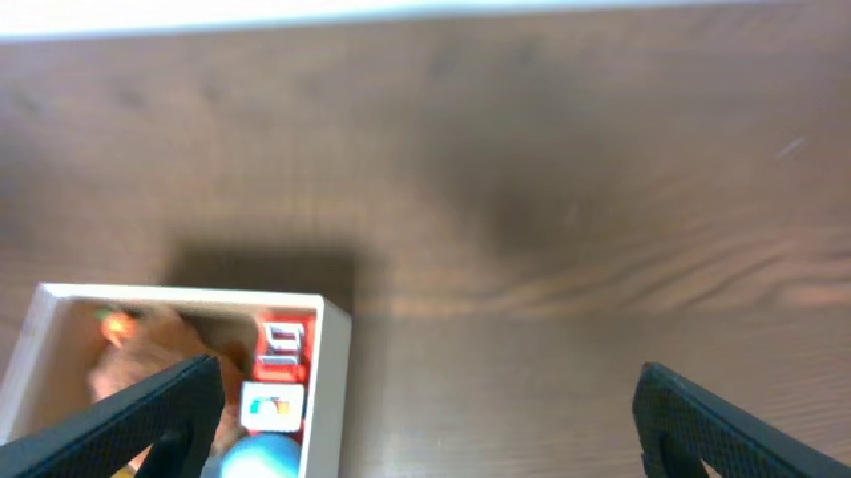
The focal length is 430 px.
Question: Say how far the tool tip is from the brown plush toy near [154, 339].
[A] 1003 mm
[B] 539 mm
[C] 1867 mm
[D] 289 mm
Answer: [D] 289 mm

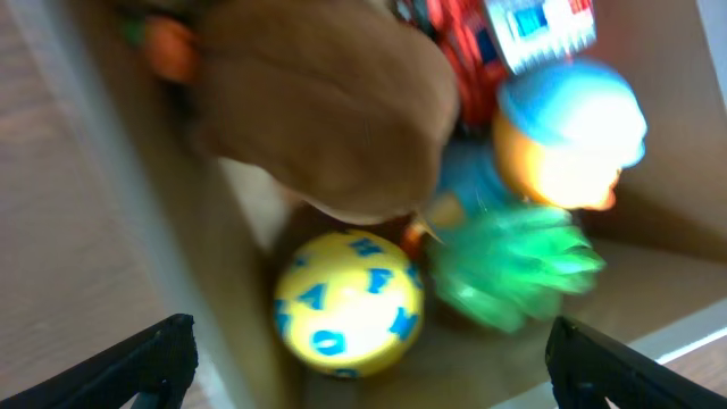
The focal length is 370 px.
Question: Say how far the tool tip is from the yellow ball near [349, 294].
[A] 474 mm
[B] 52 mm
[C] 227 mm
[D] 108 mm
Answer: [B] 52 mm

